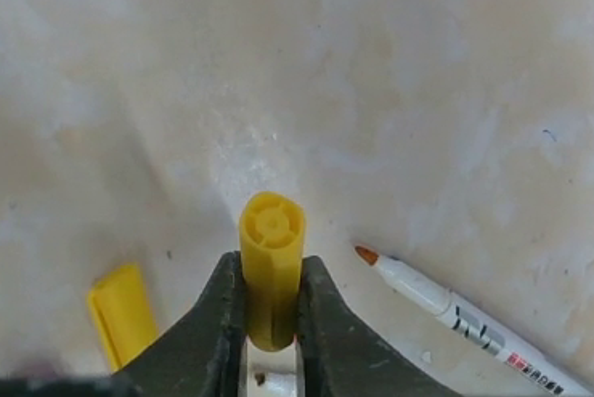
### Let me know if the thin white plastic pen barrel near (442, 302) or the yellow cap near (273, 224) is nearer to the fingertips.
The yellow cap.

